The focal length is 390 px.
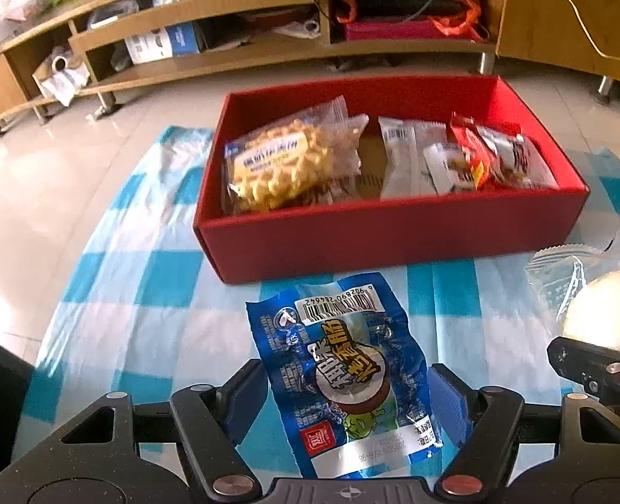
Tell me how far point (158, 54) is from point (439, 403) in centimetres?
111.7

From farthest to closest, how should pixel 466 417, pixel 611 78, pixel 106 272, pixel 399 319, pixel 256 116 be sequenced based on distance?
pixel 611 78 > pixel 256 116 > pixel 106 272 > pixel 399 319 > pixel 466 417

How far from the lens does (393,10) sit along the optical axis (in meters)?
0.77

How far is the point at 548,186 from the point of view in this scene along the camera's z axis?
0.845 feet

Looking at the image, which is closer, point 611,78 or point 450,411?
point 450,411

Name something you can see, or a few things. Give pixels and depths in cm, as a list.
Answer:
- red box [393, 237]: 26.0 cm
- blue-and-white checked cloth [154, 284]: 30.3 cm
- blue snack packet [346, 382]: 14.2 cm

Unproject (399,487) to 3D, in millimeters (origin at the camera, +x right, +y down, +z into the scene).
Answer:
(15, 40, 56)

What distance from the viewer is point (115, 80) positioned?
37.01 inches

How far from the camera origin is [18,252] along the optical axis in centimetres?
77.7

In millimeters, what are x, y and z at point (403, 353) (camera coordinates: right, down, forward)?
(38, 41, 152)

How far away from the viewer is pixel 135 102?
105.9cm

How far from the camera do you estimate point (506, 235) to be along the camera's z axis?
26.2 centimetres

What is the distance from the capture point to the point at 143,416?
0.09 meters

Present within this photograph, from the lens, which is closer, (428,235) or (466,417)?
(466,417)

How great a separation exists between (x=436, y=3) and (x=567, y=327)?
2.902 feet

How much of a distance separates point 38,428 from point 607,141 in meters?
1.16

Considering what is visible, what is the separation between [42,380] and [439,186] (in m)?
0.38

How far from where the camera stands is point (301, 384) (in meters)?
0.14
